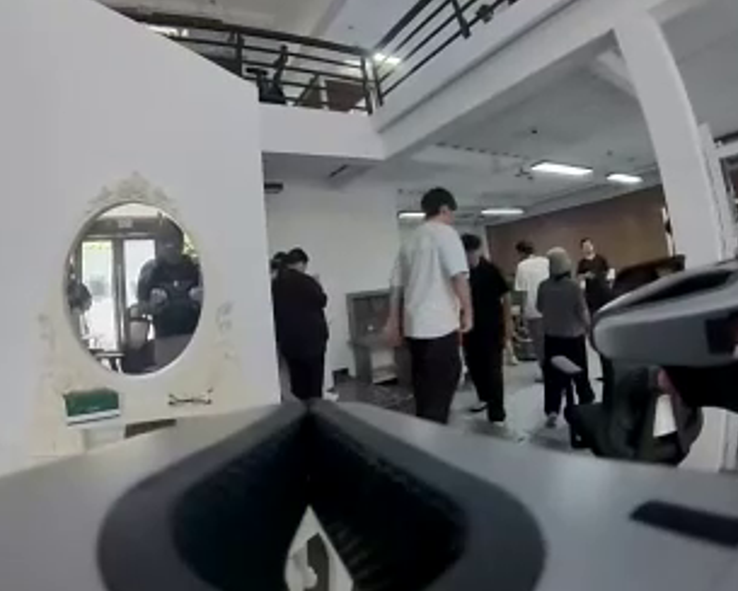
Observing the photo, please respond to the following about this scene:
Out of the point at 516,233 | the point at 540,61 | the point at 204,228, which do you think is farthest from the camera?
the point at 516,233

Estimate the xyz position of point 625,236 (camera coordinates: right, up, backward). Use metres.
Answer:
(4.390, 0.846, -5.730)

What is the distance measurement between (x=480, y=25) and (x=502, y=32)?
0.532 metres

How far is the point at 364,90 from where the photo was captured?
3.449 metres

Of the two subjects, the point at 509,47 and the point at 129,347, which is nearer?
the point at 129,347

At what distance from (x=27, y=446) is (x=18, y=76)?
1.246 metres

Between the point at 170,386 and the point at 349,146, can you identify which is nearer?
the point at 170,386

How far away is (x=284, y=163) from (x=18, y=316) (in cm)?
273.1

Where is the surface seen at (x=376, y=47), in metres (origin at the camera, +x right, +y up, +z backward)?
(0.165, 2.646, -3.393)

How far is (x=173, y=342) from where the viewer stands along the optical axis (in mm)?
1112

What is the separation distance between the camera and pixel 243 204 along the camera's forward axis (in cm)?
124.7

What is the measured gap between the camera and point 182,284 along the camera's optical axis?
112.5 centimetres

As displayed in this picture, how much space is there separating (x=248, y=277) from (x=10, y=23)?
1373 mm

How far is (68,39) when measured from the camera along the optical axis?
0.838 meters

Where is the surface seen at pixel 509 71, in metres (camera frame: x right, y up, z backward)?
(1.019, 1.477, -2.185)

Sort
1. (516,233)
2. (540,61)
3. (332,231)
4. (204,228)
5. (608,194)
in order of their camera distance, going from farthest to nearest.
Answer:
1. (516,233)
2. (608,194)
3. (332,231)
4. (540,61)
5. (204,228)

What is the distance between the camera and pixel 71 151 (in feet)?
2.894

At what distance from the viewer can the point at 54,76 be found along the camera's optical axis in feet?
2.706

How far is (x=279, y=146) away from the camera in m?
2.802

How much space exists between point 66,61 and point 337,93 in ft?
9.497

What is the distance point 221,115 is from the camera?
1192 millimetres

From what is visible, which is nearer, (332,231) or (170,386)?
(170,386)

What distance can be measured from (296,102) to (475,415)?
3.420 m
